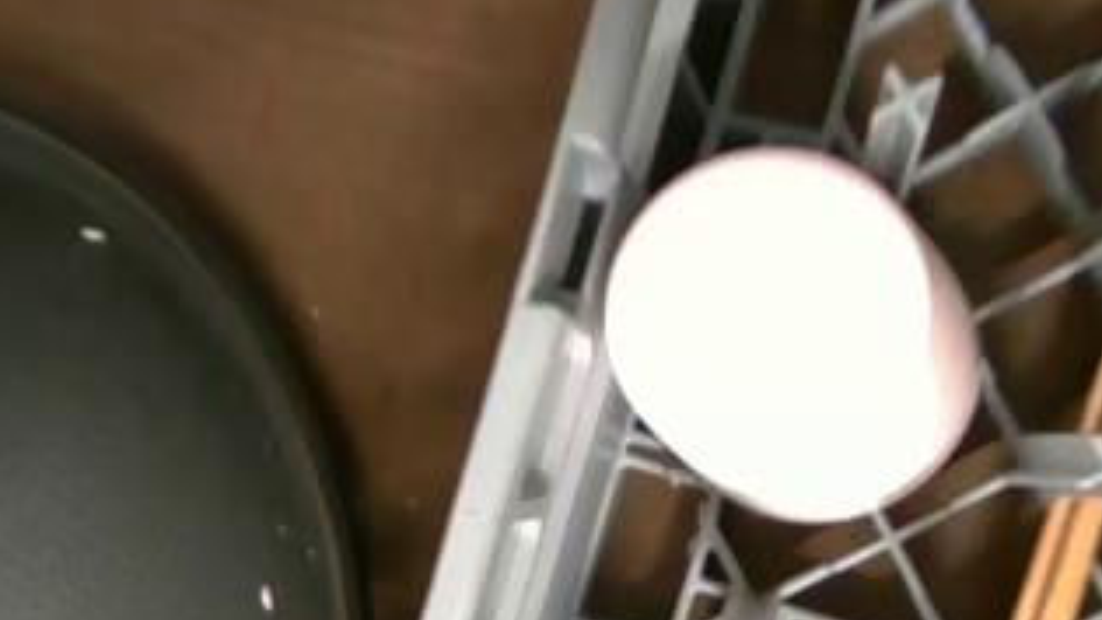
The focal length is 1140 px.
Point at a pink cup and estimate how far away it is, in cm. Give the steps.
Location: (785, 327)
Opposite edges: (667, 446), (916, 225)
Size in the image = √((916 - 667)² + (446 - 225)²) = 333 px
True size ≈ 5.8 cm
Depth = focal length × true size / size in the image = 1140 × 5.8 / 333 = 19.9 cm
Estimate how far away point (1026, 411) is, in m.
0.282
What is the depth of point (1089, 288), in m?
0.278
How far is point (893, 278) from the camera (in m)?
0.192
